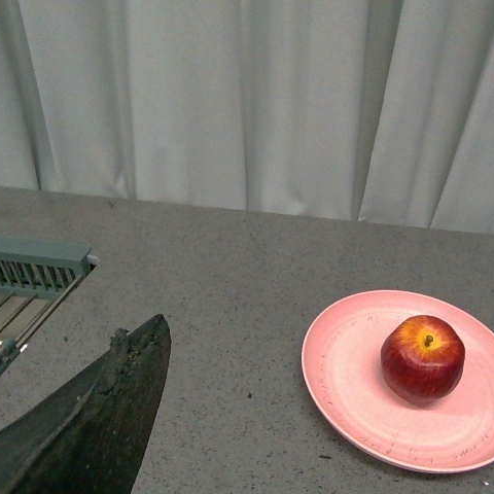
Q1. Am I right that the apple at (x=421, y=354) is wider than 0.1 m? (Y/N)
A1. N.

Q2. Distance from camera: which is greater, the grey-green slatted rack at (x=22, y=277) or the apple at (x=421, y=354)?
A2. grey-green slatted rack

Q3. Quick check: how far is the apple at (x=421, y=354) from the grey-green slatted rack at (x=22, y=277) (m)?
A3. 0.609

